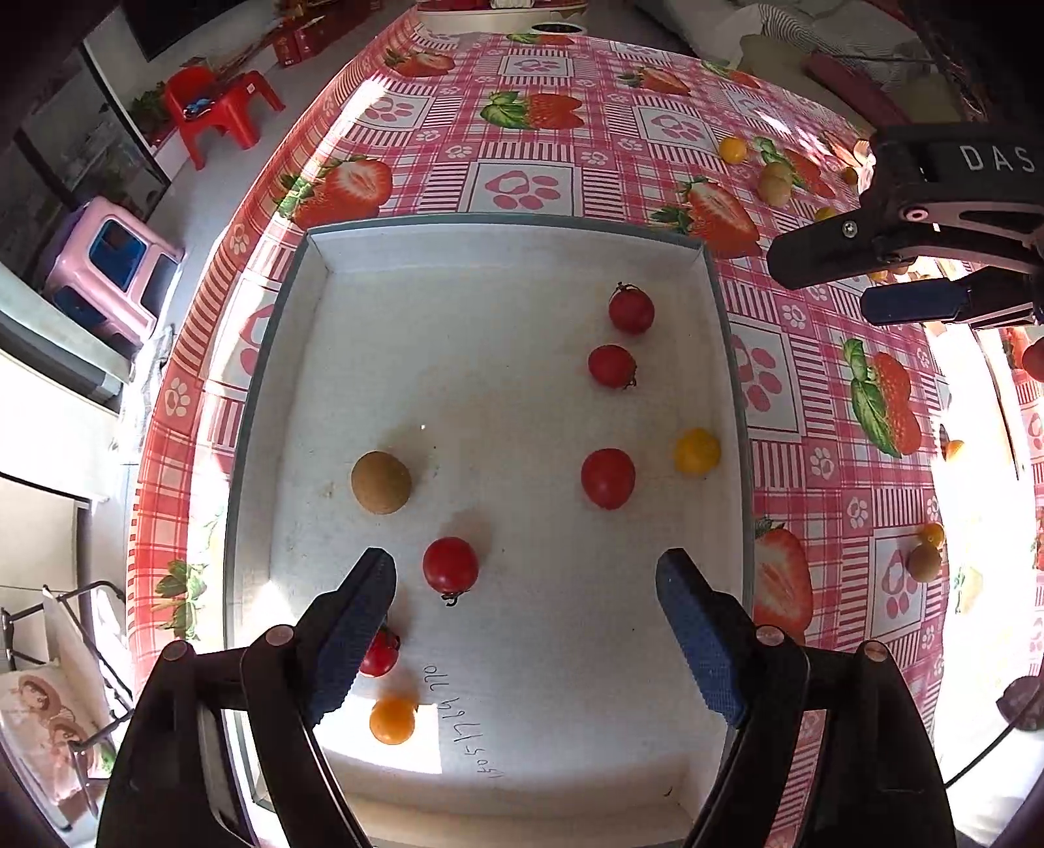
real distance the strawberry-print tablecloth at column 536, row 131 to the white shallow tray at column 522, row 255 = 0.149 metres
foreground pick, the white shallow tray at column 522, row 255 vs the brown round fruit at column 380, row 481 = The brown round fruit
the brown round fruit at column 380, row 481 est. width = 0.026 metres
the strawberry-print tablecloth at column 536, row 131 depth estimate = 0.239 metres
